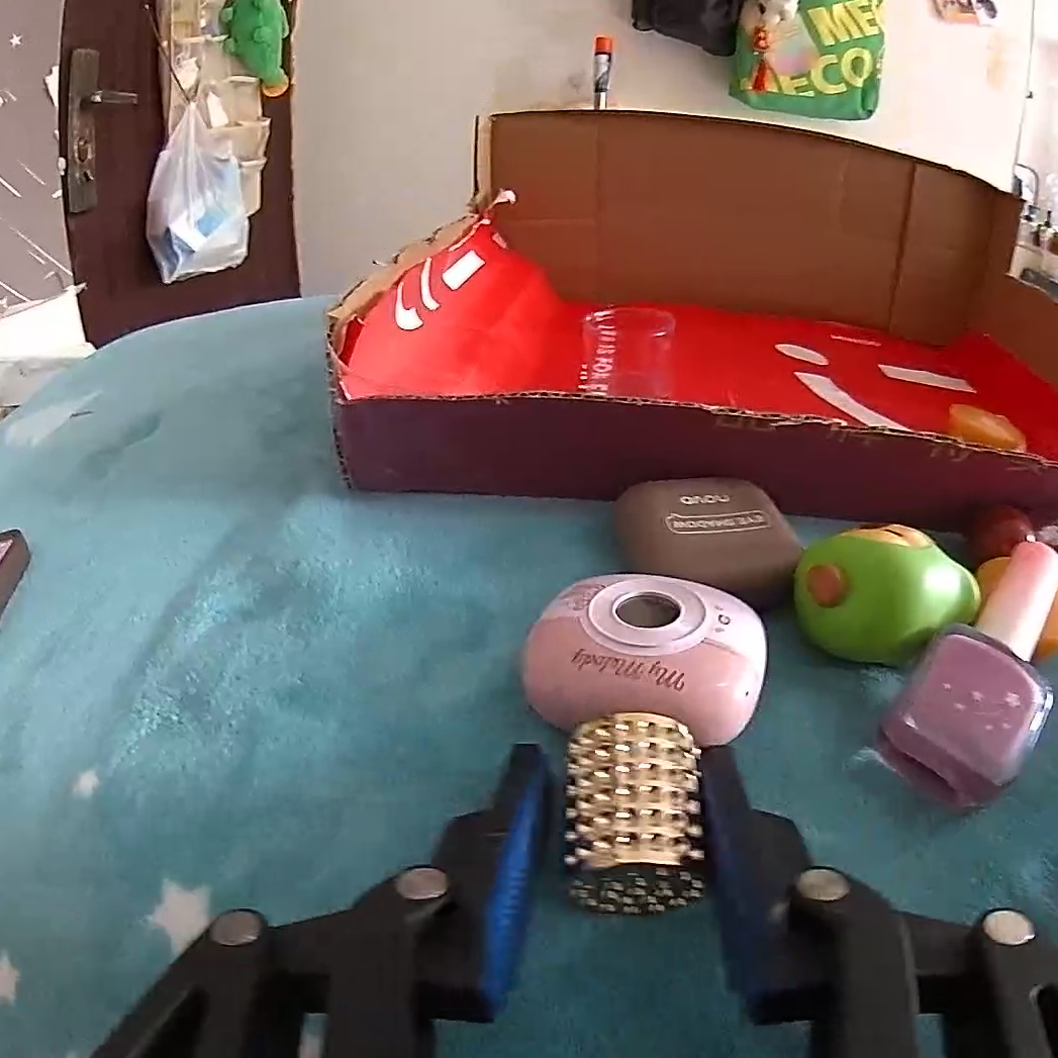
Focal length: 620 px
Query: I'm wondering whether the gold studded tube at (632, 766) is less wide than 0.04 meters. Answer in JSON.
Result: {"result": true}
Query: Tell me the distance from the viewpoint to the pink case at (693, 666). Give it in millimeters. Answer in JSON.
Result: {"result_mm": 122}
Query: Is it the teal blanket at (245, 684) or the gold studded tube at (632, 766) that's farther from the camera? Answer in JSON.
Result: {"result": "teal blanket"}
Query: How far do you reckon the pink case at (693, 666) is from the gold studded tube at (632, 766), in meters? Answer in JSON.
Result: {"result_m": 0.025}
